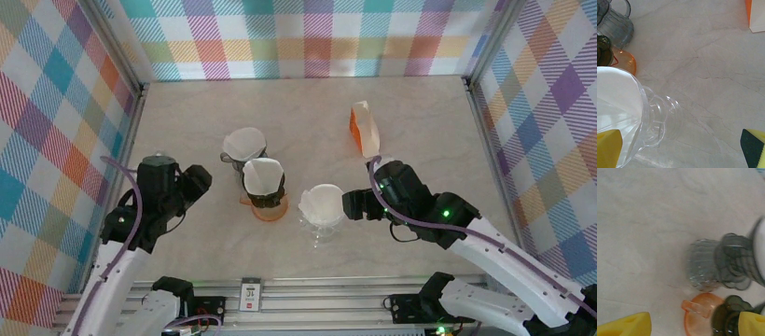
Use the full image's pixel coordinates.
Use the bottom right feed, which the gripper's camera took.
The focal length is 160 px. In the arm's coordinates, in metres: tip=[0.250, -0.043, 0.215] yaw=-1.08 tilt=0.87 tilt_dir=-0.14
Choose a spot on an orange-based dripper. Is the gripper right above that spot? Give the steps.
Orange-based dripper: at (697, 327)
Where the gripper would land: (622, 303)
Gap right in the image ~ 0.146 m
Gap up in the image ~ -0.053 m
Image right, in the arm's axes = (cos(yaw), sin(yaw)) = (cos(-1.08), sin(-1.08)) = (0.471, -0.882)
Image up, in the arm's axes = (-sin(yaw), cos(yaw)) = (0.882, 0.471)
Move = gap right * image right + gap up * image up = 0.146 * (0.471, -0.882) + (-0.053) * (0.882, 0.471) = (0.022, -0.154) m
New position = tip + move = (0.250, -0.043) + (0.022, -0.154) = (0.272, -0.197) m
Length of the move = sqrt(0.022**2 + (-0.154)**2) = 0.156 m
Lined up (within 0.02 m)? 0.156 >= 0.02, so no
